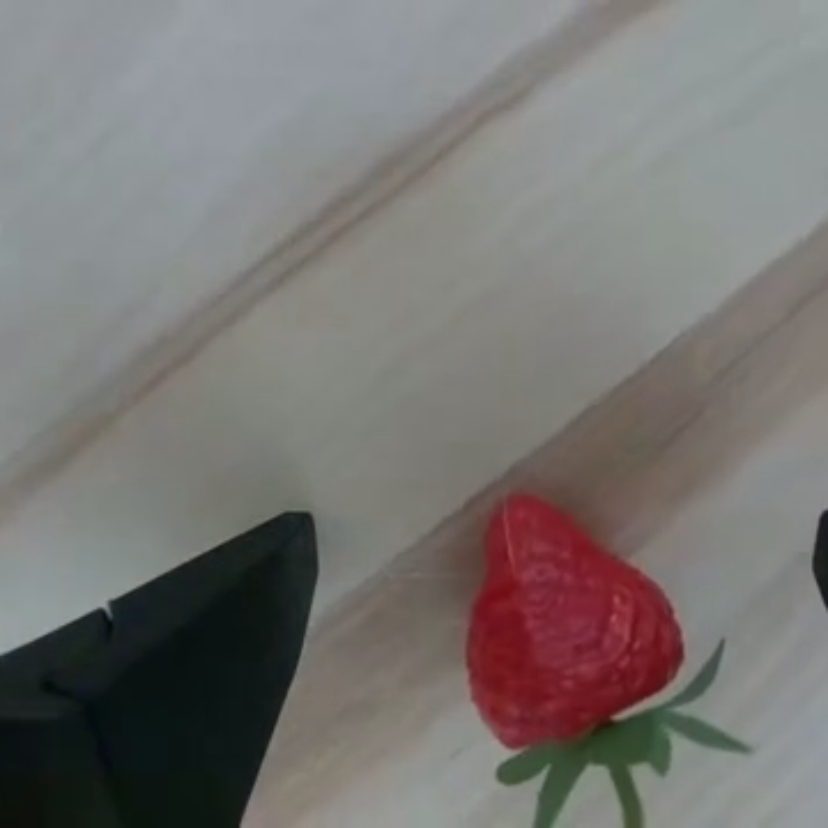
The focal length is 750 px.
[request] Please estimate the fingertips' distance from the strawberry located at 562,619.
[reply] About 0.5 in.
